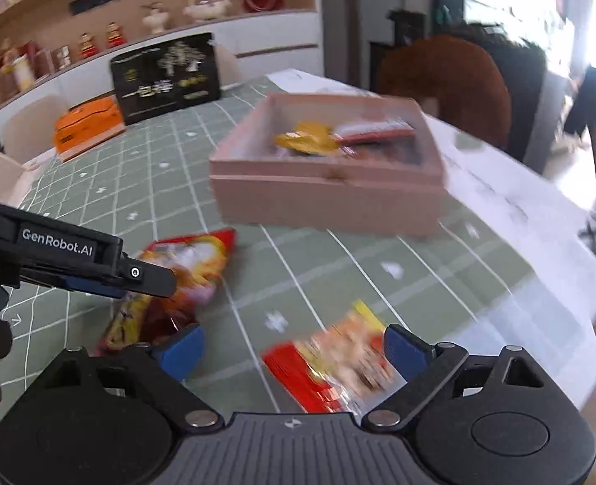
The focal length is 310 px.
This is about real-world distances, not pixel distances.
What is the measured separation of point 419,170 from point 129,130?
58.5 cm

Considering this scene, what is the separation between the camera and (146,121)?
1.902ft

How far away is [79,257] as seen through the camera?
12.0cm

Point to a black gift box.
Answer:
(165, 84)

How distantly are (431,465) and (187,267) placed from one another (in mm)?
208

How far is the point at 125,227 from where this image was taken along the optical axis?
300mm

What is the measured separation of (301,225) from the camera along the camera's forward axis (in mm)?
276

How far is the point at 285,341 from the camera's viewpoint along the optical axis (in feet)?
0.65

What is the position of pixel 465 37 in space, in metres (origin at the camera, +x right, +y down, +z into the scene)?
(1.109, -1.360, 1.487)

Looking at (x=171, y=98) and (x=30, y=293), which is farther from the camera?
(x=171, y=98)

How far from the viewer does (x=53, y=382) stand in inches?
2.30

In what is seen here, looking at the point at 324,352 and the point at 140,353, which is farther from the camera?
the point at 324,352

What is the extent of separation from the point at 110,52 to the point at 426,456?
4.993ft

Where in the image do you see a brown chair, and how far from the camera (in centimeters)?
[445,72], 81.3 centimeters

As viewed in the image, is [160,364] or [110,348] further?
[110,348]

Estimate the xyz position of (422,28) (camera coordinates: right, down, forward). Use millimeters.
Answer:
(925, -1587, 1762)

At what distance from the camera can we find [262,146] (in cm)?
36.9

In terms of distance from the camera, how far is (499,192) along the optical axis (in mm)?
306

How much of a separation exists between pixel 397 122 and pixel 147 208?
291mm

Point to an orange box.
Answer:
[89,127]
